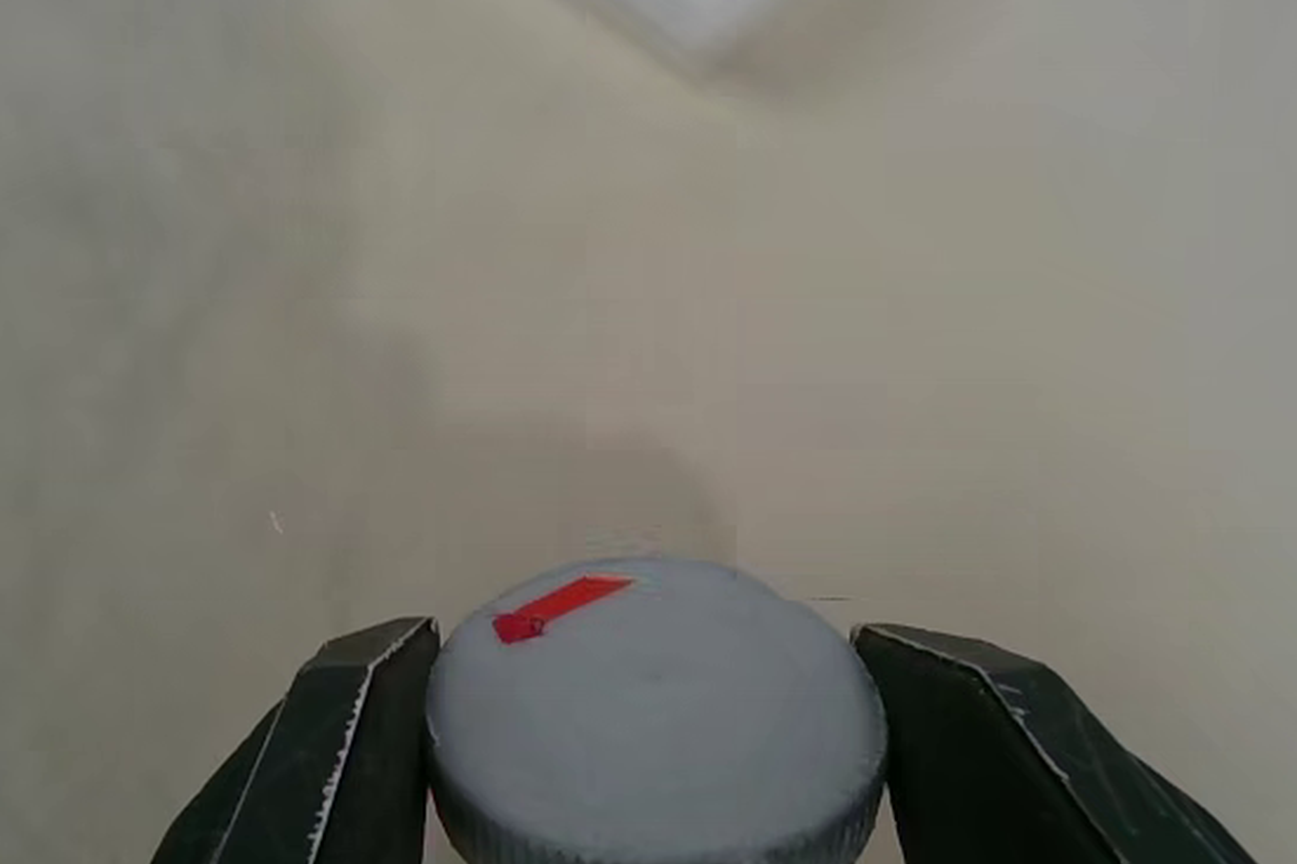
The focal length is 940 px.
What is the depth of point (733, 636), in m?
0.095
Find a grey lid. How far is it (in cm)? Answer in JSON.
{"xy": [655, 740], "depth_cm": 8.4}
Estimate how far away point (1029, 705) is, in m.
0.072
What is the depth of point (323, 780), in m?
0.066
